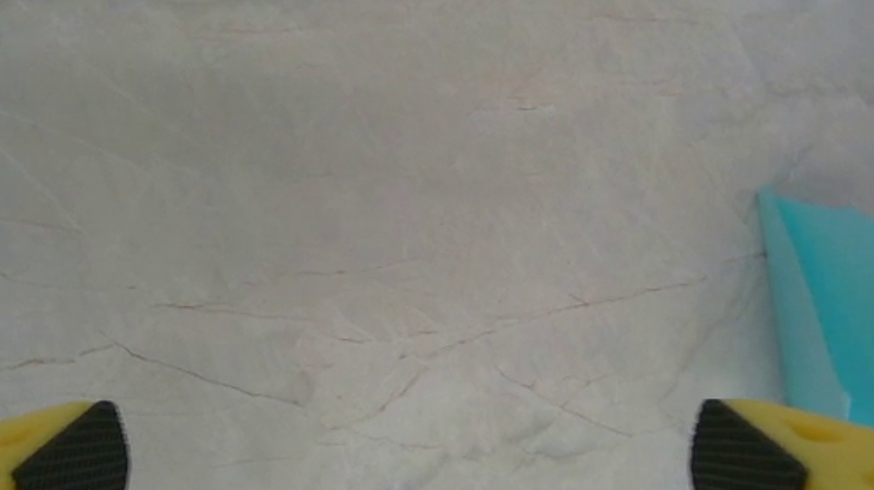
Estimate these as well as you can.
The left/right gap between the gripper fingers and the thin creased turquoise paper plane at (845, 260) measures 178 mm to the right.
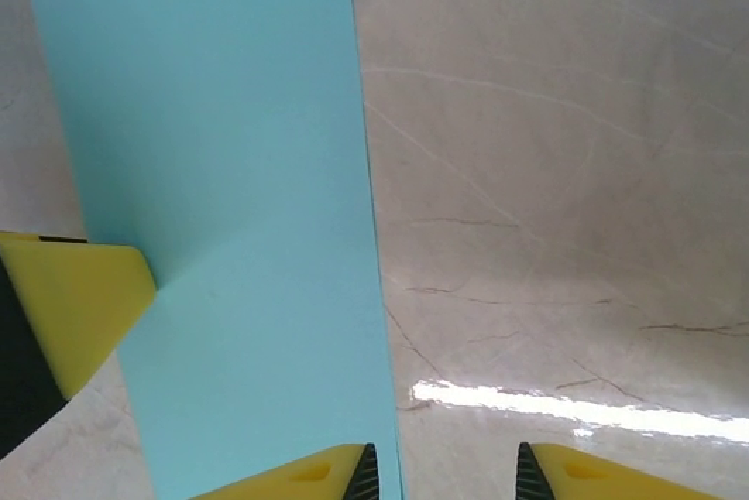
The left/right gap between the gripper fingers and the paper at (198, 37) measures 63 mm to the left.
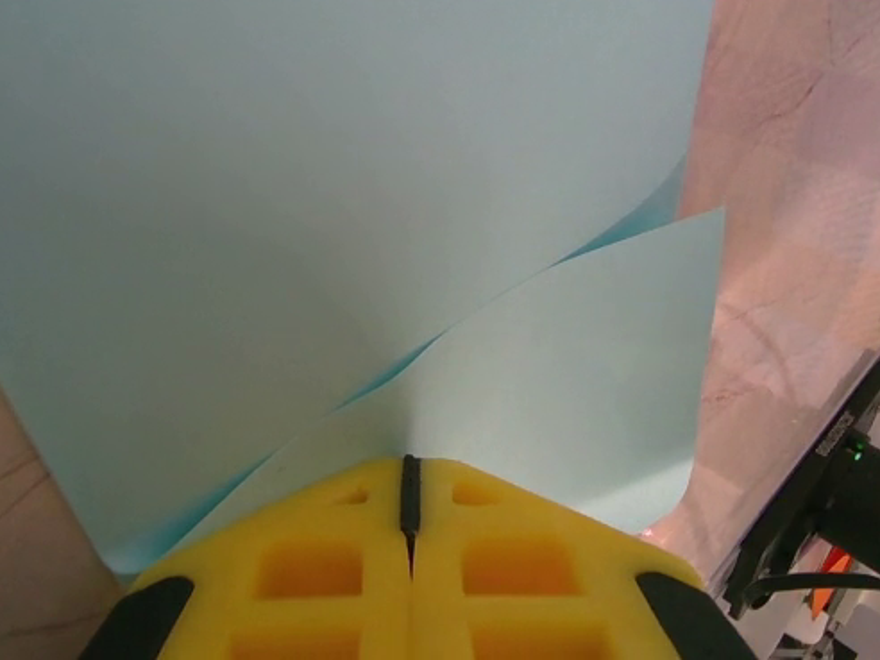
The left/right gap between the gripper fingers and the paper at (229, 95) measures 15 mm to the left.
